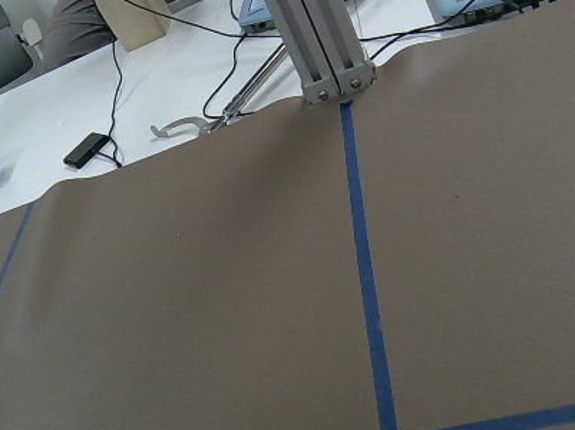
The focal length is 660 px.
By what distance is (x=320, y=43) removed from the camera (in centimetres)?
62.4

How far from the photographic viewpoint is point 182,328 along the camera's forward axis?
20.56 inches

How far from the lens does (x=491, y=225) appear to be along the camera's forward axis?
0.47 meters

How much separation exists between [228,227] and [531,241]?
0.25m

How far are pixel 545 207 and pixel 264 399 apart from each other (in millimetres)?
229

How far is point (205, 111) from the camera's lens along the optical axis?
39.05 inches

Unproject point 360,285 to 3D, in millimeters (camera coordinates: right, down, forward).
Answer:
(52, 51, 481)

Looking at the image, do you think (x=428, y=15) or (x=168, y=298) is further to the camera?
(x=428, y=15)

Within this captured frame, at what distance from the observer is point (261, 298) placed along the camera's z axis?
51.1 centimetres

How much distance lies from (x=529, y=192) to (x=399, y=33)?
0.49 meters

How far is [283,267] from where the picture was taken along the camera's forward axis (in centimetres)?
52.7

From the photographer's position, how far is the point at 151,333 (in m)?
0.53

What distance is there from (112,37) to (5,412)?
107.2 centimetres

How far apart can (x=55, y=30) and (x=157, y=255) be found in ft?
3.76

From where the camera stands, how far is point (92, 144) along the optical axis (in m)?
1.05

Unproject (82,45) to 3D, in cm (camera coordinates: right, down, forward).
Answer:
(-46.6, -38.8, 147.7)

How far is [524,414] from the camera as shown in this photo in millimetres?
369

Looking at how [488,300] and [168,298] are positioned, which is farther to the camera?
[168,298]

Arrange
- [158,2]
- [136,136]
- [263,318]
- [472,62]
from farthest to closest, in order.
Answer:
[158,2] > [136,136] > [472,62] > [263,318]

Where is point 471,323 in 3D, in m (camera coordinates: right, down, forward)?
(0.113, 0.067, 0.423)

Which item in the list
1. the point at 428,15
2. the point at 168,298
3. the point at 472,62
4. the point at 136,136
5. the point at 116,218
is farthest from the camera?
the point at 136,136

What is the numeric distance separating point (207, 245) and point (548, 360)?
0.30m

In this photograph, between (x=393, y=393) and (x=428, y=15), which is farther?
(x=428, y=15)
